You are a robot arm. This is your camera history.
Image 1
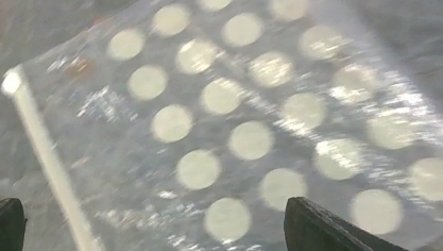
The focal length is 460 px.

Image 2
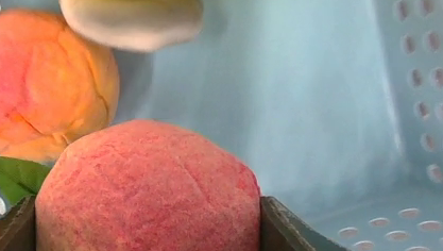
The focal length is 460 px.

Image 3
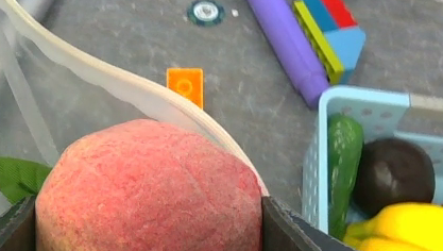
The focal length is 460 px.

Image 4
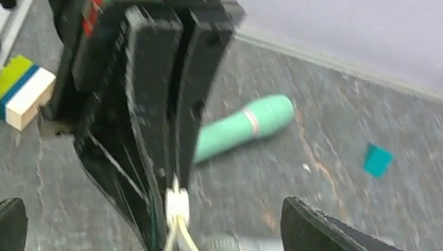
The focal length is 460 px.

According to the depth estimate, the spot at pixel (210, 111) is 0.579 meters from the camera.
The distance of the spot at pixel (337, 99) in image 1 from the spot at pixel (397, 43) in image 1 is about 0.063 meters.
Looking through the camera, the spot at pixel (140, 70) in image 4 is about 0.189 meters away.
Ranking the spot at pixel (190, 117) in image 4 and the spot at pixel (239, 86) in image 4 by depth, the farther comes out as the spot at pixel (239, 86) in image 4.
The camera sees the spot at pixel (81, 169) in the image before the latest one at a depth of 0.121 meters.
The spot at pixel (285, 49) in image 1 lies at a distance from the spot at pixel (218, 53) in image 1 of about 0.050 meters.
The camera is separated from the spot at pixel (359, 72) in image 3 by 0.482 meters.
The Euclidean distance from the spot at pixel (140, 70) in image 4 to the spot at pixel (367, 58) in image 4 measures 0.669 meters.
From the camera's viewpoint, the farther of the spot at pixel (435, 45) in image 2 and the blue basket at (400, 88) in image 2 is the blue basket at (400, 88) in image 2.
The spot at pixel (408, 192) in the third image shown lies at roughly 0.351 meters from the camera.
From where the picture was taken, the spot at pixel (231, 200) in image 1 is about 0.311 meters away.
